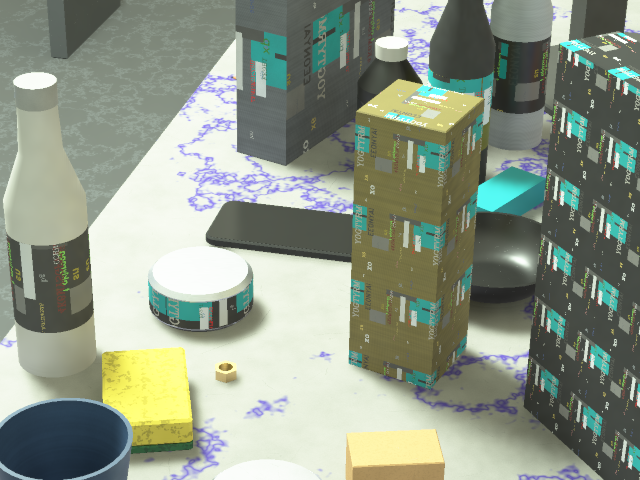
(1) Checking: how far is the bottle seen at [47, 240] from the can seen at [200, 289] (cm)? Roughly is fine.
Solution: 15
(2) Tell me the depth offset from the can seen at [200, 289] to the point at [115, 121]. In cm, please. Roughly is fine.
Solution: 214
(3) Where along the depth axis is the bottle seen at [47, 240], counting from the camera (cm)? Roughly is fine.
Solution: 110
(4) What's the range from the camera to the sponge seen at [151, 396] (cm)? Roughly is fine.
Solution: 109
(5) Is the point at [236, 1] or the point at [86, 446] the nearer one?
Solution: point at [86, 446]
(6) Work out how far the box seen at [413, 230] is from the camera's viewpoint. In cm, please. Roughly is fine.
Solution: 109
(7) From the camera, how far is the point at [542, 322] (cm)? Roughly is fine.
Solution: 108
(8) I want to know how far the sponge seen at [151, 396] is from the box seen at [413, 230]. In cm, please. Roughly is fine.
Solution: 22
